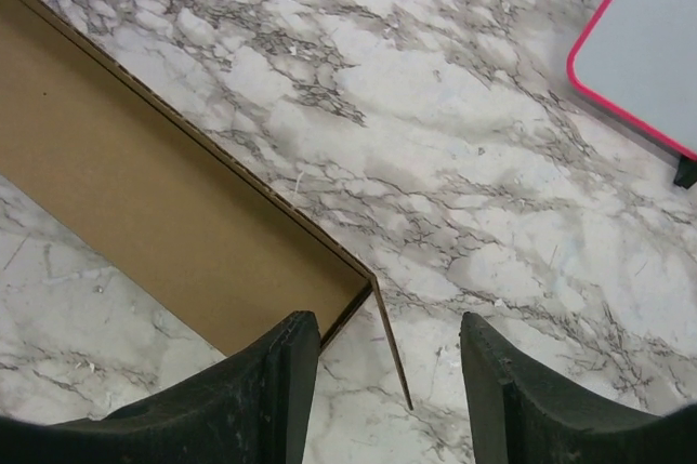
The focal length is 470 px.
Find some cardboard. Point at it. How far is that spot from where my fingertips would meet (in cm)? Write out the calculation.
Where the fingertips would meet: at (387, 322), depth ≈ 14.9 cm
Cardboard: at (49, 110), depth ≈ 19.1 cm
Forward = object depth − fingertip depth = 19.1 − 14.9 = 4.2 cm
Right of the fingertips ≈ -14.1 cm
Down from the fingertips ≈ -8.1 cm
Distance = √(forward² + right² + down²) = √(4.2² + (-14.1)² + (-8.1)²) = 16.8 cm
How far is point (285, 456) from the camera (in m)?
0.107
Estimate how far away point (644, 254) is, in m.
0.418
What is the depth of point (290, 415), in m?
0.111
